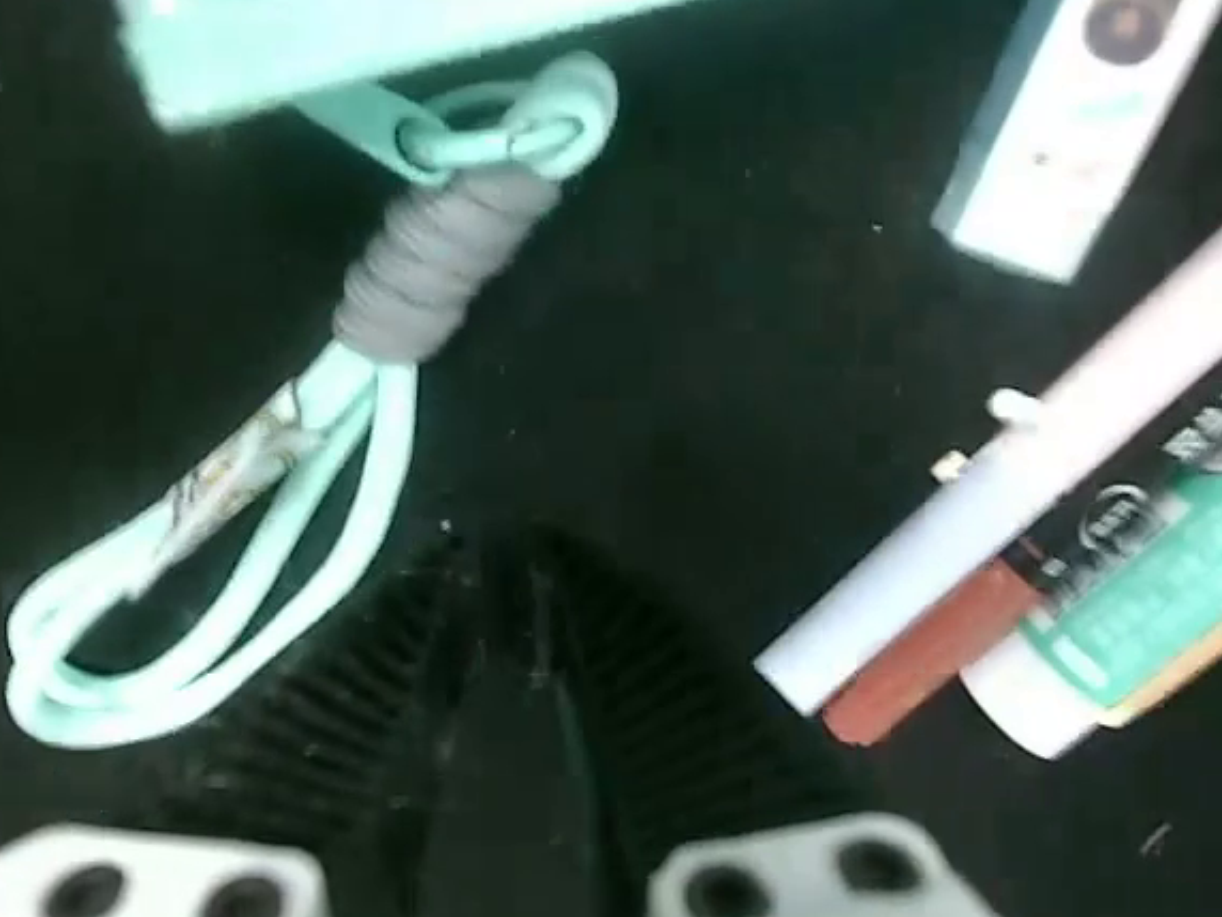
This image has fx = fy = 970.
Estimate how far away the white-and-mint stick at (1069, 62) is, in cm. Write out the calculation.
Actual size ~ 2.0 cm
Edges: (1015, 33), (1167, 115)
Apparent size = sqrt((1167 - 1015)**2 + (115 - 33)**2) = 173 px
Depth = focal length * actual size / apparent size = 970 * 2.0 / 173 = 11.2 cm
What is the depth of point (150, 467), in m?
0.155
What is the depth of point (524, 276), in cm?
13.9
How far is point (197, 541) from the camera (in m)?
0.152
